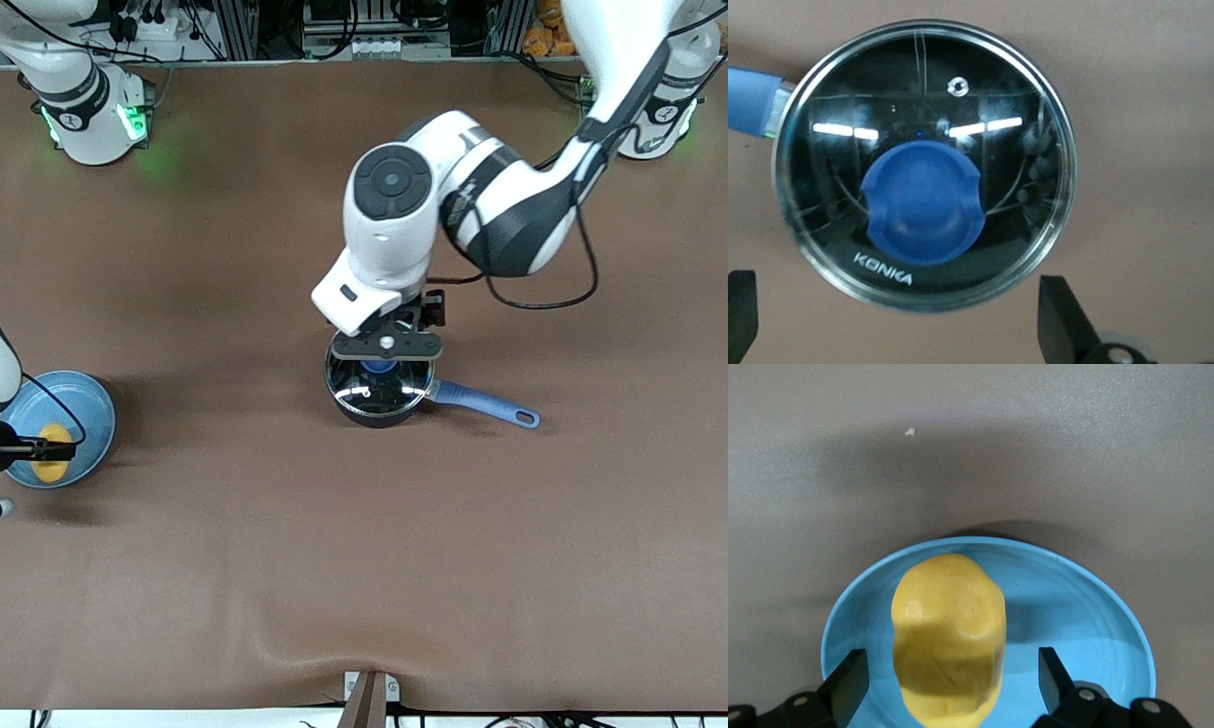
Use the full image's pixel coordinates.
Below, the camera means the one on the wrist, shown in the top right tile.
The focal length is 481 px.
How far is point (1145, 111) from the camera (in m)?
0.354
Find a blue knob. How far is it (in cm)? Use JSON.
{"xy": [922, 201], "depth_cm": 23.3}
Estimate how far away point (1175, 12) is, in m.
0.341
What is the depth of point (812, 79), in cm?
26.2
